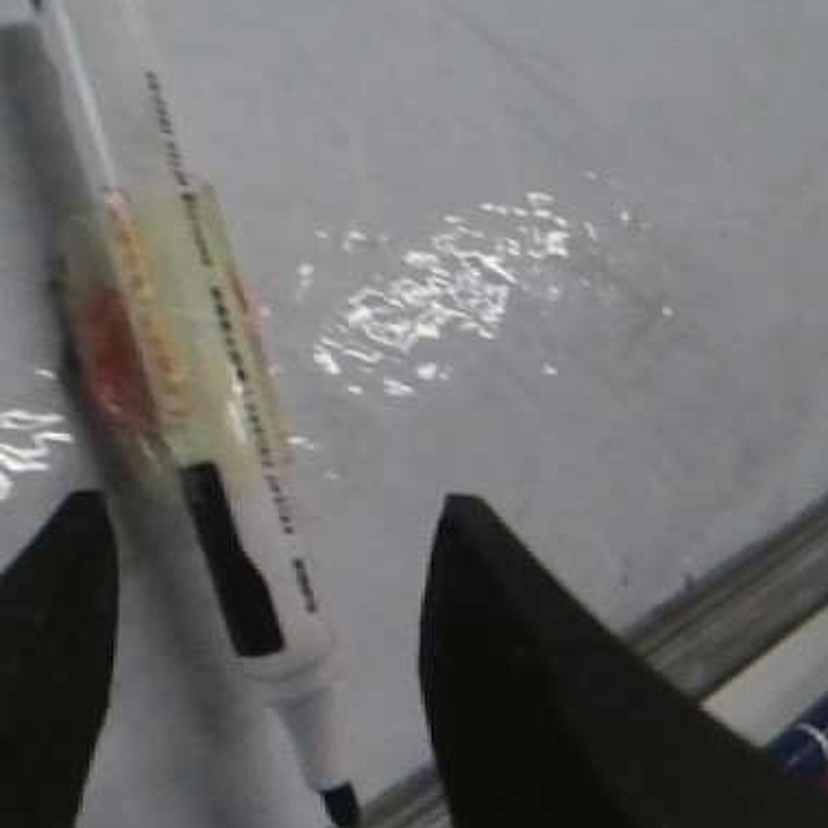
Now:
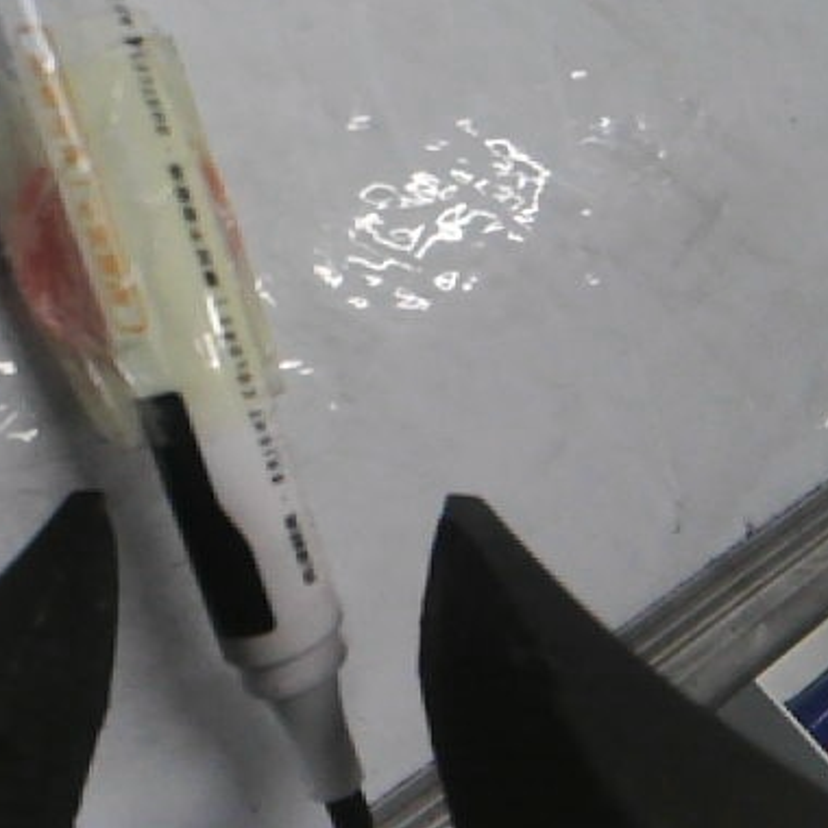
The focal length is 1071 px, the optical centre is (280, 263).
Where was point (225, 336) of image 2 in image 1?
[250, 419]
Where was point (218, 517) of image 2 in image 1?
[240, 558]
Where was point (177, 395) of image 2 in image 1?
[212, 464]
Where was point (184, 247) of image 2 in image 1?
[220, 350]
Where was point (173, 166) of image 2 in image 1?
[213, 289]
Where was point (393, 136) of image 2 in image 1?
[382, 252]
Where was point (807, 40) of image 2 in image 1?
[736, 162]
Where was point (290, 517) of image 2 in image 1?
[298, 560]
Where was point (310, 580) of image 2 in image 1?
[313, 611]
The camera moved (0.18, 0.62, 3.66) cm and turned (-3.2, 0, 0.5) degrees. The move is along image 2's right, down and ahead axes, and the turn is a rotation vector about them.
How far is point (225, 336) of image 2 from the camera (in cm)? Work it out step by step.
Match in image 1: (250, 419)
Lens distortion: small
With the camera's turn undone = (250, 419) rotated by (3.2, 0, -0.5) degrees = (251, 359)
Shift in x = 251 − 225 = 26 px
Pixels from centre = 251 − 280 = -29 px
Depth = (focal length × move right − pixels from centre × move ahead) / shift = (1071 × 0.18 − (-29) × 3.66) / 26 = (192.78 − (-106.14)) / 26 = 298.92 / 26 = 11.5 cm
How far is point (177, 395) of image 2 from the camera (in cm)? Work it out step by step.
Match in image 1: (212, 464)
Lens distortion: small
With the camera's turn undone = (212, 464) rotated by (3.2, 0, -0.5) degrees = (214, 403)
Shift in x = 214 − 177 = 37 px
Pixels from centre = 214 − 280 = -66 px
Depth = (focal length × move right − pixels from centre × move ahead) / shift = (1071 × 0.18 − (-66) × 3.66) / 37 = (192.78 − (-241.56)) / 37 = 434.34 / 37 = 11.7 cm
